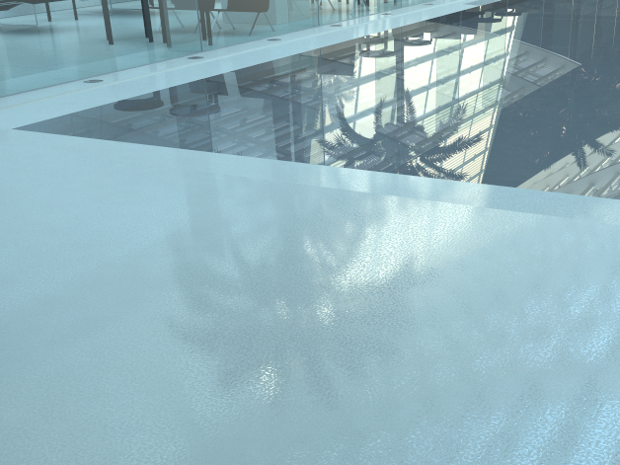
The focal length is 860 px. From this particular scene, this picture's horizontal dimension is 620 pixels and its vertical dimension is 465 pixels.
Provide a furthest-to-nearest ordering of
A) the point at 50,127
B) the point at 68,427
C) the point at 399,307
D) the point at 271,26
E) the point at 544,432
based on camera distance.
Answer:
the point at 271,26 > the point at 50,127 > the point at 399,307 > the point at 68,427 > the point at 544,432

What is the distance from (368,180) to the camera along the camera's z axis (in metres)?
5.53

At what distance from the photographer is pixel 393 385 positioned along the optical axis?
9.62 feet

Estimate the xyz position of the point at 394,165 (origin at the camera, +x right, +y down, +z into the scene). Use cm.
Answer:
(57, -44, 590)

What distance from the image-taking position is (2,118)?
7.75 meters

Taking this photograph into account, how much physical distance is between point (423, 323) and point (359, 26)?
1059cm

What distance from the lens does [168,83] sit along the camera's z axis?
9249mm

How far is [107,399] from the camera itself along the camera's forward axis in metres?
2.94

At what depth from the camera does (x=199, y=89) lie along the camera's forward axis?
891 cm

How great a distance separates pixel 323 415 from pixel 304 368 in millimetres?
340

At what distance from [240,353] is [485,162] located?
317cm

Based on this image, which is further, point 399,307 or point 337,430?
point 399,307

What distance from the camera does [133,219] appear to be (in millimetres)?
4840

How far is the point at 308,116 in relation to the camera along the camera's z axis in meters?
7.48

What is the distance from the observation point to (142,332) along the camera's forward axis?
3445 mm

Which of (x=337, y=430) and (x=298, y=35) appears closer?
(x=337, y=430)

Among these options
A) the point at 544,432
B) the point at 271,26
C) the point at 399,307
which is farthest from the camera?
the point at 271,26

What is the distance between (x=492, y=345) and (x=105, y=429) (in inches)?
56.4

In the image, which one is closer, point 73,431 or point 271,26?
point 73,431

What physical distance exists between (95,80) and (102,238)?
200 inches

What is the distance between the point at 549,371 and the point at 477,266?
3.46 feet

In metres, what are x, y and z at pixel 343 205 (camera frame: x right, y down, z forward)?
(0.19, -0.14, 4.93)

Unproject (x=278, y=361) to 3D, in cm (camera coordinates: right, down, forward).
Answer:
(-12, 47, 314)
